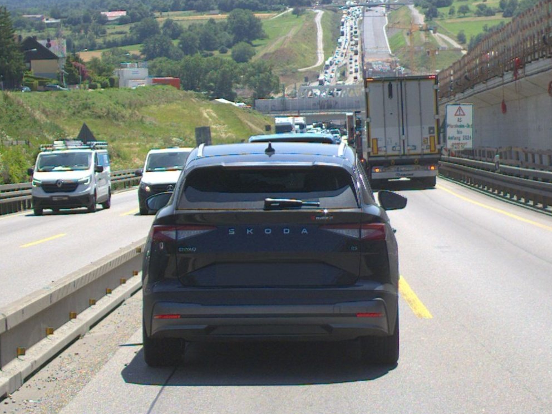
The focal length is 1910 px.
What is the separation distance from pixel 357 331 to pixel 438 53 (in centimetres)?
5478

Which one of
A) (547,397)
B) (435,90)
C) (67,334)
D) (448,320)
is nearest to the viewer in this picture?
(547,397)

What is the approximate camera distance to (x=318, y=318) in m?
12.4

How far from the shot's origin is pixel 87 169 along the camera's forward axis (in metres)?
58.4

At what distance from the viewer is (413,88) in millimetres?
66770

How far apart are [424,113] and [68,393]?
55.0m

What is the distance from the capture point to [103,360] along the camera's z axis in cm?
1424

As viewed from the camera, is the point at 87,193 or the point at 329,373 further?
the point at 87,193

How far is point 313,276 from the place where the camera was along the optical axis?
12.6m

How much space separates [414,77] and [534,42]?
927cm

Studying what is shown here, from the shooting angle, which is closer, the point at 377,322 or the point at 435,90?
the point at 377,322

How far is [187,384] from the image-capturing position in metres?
12.7

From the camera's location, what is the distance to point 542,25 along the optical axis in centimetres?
7119

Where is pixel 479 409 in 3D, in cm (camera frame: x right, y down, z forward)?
(121, 120, 1136)

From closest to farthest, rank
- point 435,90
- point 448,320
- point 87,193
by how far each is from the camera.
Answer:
point 448,320 < point 87,193 < point 435,90

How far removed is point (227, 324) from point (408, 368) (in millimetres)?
1406

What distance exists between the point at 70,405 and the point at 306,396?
4.84ft

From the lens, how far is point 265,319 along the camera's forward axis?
12439mm

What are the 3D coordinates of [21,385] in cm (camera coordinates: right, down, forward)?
(-160, 111, 1207)

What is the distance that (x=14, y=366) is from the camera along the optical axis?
12.3 metres

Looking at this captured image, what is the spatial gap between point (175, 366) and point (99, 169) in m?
45.4

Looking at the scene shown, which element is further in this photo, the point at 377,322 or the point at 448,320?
the point at 448,320

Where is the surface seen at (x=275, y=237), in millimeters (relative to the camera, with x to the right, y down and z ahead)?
(-5, 195, 12424)
